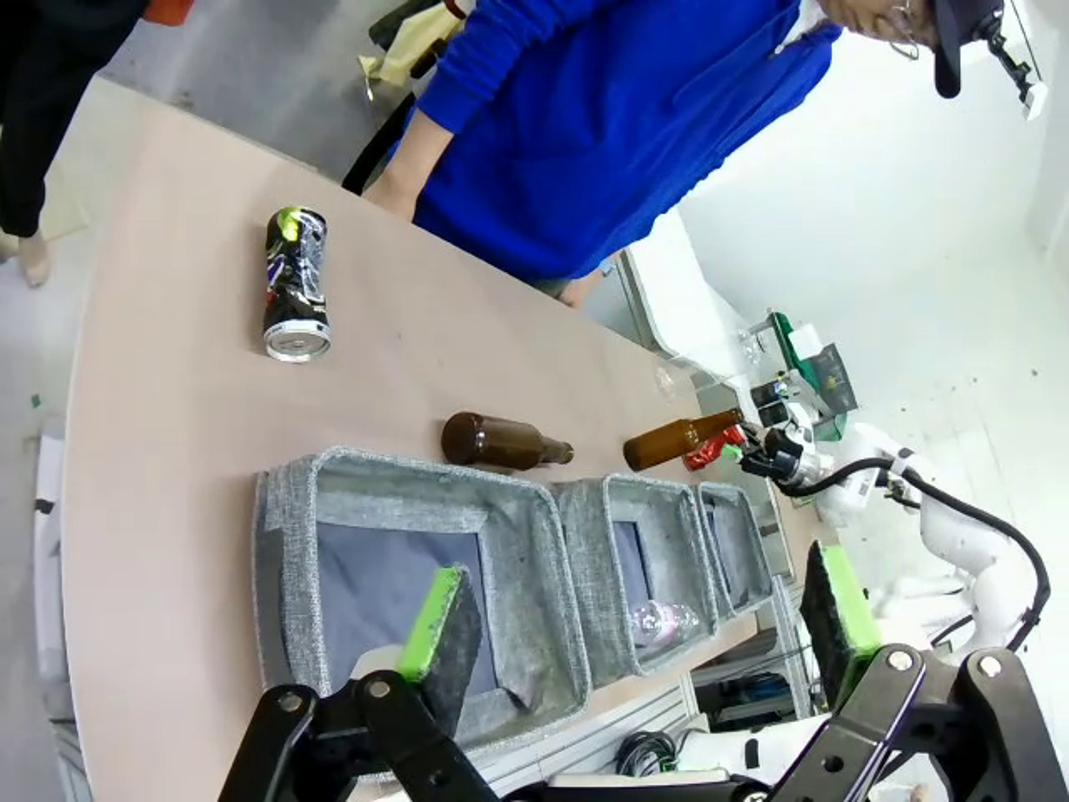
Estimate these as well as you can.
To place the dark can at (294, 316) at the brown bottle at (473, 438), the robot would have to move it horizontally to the right in the image.
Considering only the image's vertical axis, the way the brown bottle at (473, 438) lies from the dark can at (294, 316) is down.
